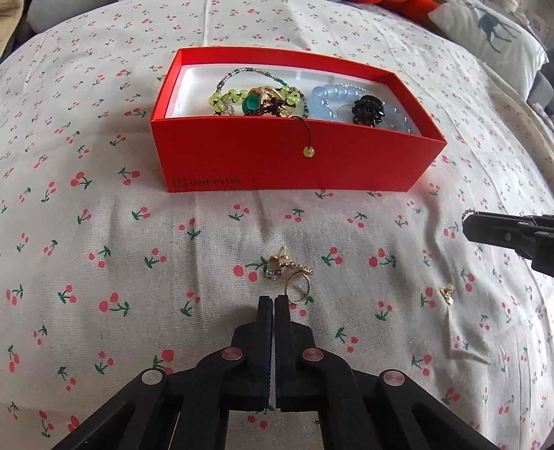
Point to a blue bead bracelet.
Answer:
[332,102]

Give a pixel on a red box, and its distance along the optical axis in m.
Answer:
[284, 155], 0.134 m

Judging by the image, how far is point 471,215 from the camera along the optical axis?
14.0cm

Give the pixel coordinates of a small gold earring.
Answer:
[447,294]

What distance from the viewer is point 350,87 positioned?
16.4 cm

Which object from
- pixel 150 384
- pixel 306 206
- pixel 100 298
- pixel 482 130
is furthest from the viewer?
pixel 482 130

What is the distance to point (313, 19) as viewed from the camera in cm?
29.0

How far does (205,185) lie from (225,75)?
0.273 feet

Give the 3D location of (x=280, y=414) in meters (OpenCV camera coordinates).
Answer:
(0.001, 0.085, 0.097)

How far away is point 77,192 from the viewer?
0.127 m

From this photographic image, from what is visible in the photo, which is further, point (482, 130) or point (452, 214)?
point (482, 130)

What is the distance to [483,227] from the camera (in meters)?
0.128

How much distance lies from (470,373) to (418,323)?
0.054 meters

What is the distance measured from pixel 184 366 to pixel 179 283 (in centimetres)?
4.2

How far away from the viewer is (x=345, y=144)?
0.431 ft

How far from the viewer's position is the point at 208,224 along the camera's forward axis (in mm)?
139

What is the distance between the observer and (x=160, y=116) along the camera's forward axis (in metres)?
0.110

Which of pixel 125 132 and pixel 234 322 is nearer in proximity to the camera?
pixel 234 322

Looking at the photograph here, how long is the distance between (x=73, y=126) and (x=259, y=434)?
26.1 centimetres

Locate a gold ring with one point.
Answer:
(297, 290)

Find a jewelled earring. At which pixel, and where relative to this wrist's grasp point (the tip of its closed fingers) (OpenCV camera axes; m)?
(271,271), offset (-0.003, -0.014, 0.004)

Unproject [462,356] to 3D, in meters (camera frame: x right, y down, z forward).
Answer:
(0.116, 0.078, 0.114)
